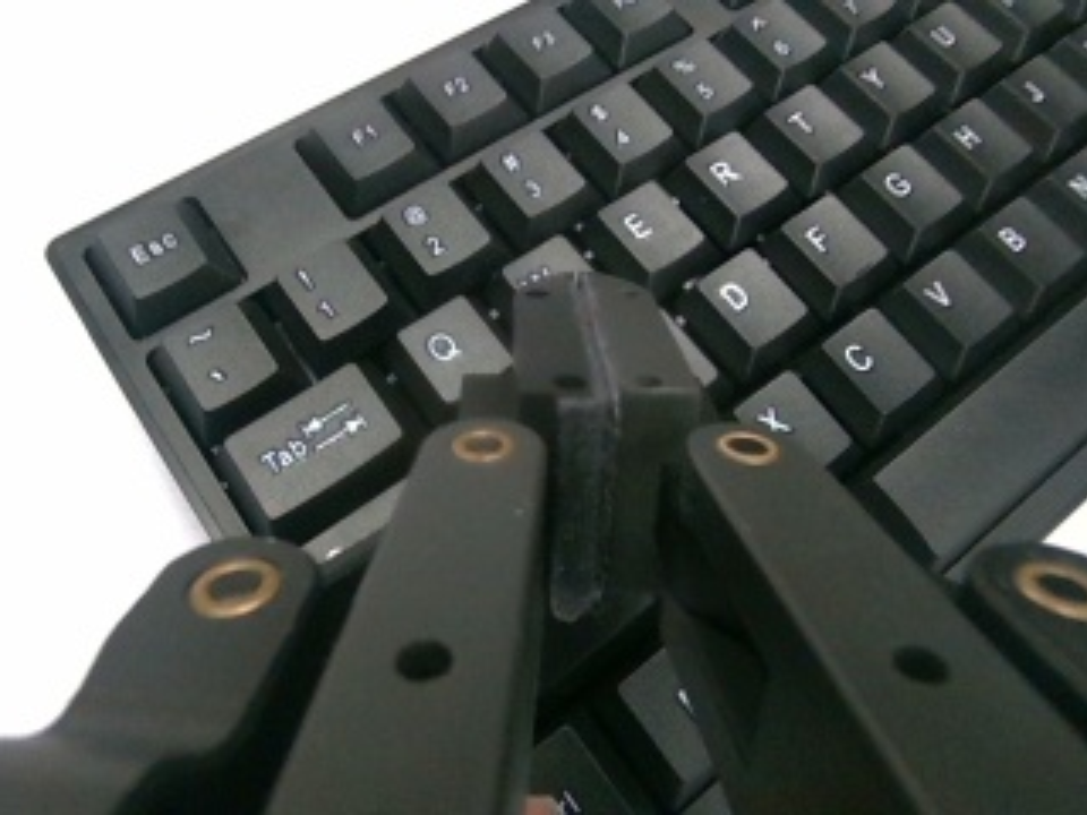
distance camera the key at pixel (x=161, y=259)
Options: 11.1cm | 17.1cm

11.1cm

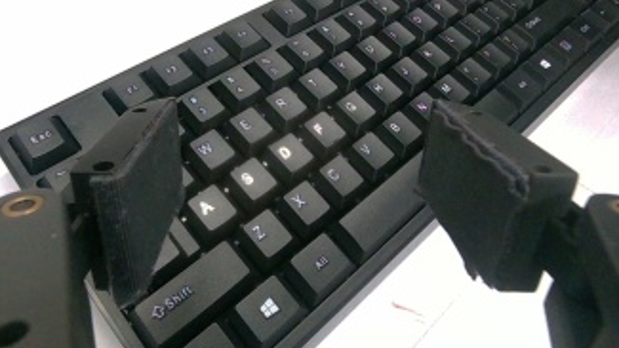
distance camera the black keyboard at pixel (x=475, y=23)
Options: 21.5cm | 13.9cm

21.5cm

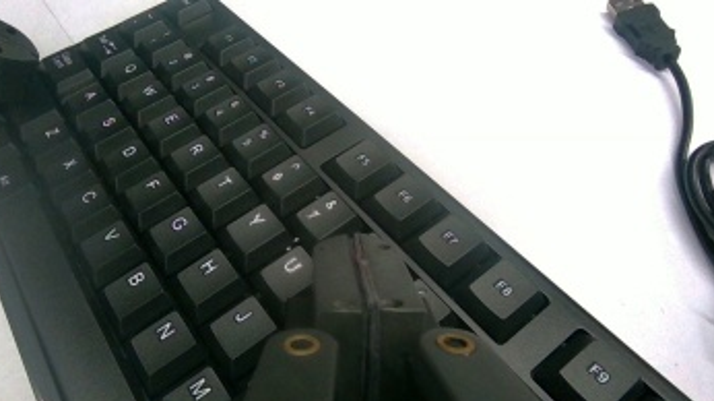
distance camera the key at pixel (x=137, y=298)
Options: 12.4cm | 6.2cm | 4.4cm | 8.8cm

12.4cm

